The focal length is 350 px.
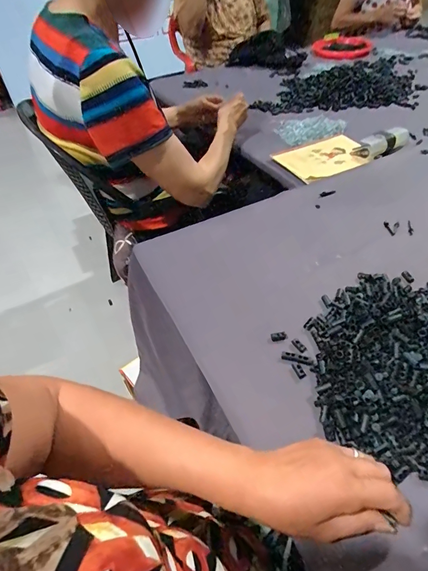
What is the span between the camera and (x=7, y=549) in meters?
0.17

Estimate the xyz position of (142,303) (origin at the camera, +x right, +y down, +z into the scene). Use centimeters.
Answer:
(-13.5, 3.4, 66.1)

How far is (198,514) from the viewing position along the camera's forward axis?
37.3 cm

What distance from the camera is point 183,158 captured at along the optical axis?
2.187 ft

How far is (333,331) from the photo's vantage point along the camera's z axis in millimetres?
434

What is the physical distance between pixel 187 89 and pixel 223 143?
1.877 feet

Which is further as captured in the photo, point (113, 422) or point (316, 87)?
point (316, 87)

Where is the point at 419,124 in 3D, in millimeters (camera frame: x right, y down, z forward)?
(554, -434, 948)

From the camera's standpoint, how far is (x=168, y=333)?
69.2 cm

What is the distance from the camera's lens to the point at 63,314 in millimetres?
1224

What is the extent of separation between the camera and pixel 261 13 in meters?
1.62

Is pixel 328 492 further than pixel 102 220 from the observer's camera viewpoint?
No

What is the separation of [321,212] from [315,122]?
0.45 meters

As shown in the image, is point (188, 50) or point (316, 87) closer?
point (316, 87)

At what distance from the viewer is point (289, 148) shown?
872 mm

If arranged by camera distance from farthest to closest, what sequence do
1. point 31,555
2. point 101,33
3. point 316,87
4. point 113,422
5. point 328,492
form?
1. point 316,87
2. point 101,33
3. point 113,422
4. point 328,492
5. point 31,555

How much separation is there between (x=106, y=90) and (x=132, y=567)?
24.31 inches

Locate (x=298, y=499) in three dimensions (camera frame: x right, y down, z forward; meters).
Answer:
(0.069, 0.173, 0.284)

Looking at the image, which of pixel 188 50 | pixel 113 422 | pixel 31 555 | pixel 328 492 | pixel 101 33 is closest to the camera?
pixel 31 555

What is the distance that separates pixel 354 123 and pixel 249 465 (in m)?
0.97

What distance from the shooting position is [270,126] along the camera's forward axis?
3.187 ft

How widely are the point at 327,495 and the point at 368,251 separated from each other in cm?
39.6

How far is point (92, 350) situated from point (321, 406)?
0.99 meters
